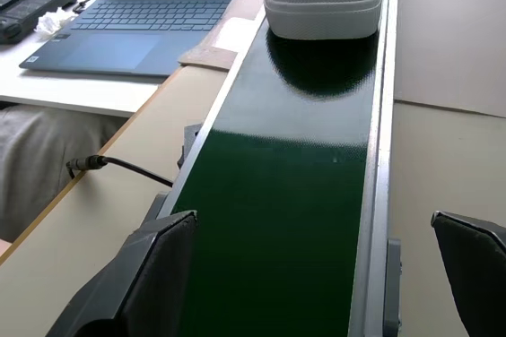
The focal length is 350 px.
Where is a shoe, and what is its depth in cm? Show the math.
Position in the image: (323, 10)
Opposite edges: (266, 15), (378, 15)
Span in pixels = 378 - 266 = 112 px
Real span ~ 6.6 cm
Distance from the camera = focal length * real span / span in pixels = 350 * 6.6 / 112 = 20.6 cm
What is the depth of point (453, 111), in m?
0.264
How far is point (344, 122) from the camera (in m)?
0.171
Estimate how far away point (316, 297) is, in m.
0.124
